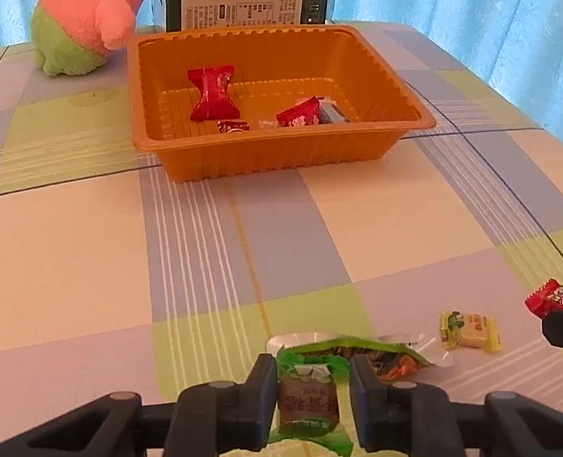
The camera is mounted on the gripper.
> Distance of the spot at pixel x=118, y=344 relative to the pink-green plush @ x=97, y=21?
roughly 41.7 cm
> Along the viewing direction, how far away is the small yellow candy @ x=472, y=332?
roughly 29.4 cm
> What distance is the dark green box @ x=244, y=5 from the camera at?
roughly 50.6 cm
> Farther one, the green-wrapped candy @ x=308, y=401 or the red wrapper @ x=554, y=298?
the red wrapper
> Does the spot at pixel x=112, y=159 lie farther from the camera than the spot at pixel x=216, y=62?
no
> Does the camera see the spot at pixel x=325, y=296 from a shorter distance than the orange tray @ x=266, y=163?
yes
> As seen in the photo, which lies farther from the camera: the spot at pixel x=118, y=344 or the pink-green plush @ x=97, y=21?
the pink-green plush @ x=97, y=21
